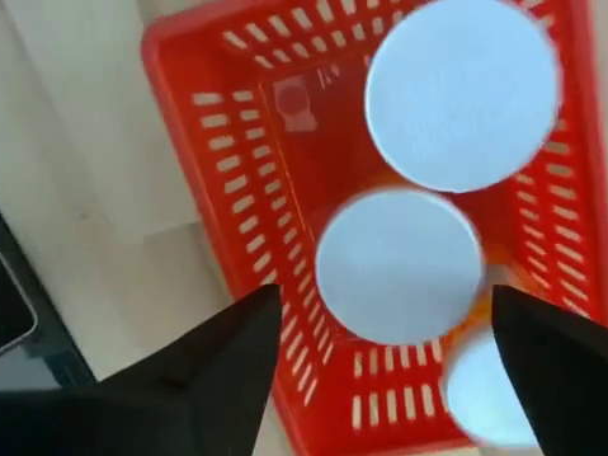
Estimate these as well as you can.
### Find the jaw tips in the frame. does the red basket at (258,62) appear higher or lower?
The red basket at (258,62) is higher in the frame.

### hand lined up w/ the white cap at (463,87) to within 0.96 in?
No

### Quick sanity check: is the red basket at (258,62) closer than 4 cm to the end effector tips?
No

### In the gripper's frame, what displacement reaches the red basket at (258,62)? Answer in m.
It's 0.044 m to the left, 0.060 m up and 0.062 m forward.

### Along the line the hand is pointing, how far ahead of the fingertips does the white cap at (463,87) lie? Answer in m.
0.007 m or so.

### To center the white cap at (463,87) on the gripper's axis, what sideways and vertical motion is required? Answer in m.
To center the white cap at (463,87) on the tool axis, the gripper moves 0.016 m to the right and 0.053 m up.

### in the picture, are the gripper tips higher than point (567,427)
Yes.

